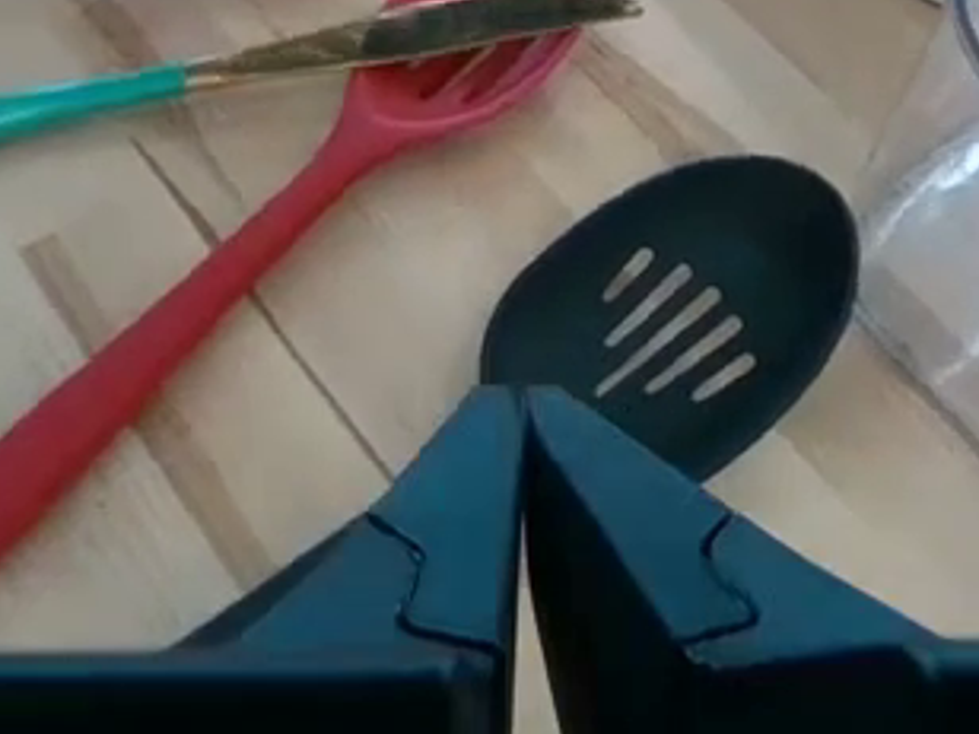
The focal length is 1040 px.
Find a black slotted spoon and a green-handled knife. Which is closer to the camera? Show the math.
Black slotted spoon: at (678, 306), depth: about 27.1 cm
Green-handled knife: at (195, 81), depth: about 29.9 cm
Compare the depths: 27.1 < 29.9
Closer to the camera: black slotted spoon
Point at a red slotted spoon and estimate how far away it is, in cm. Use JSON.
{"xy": [224, 271], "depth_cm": 27.0}
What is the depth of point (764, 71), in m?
0.316
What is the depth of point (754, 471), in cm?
26.2
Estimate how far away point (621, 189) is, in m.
0.297
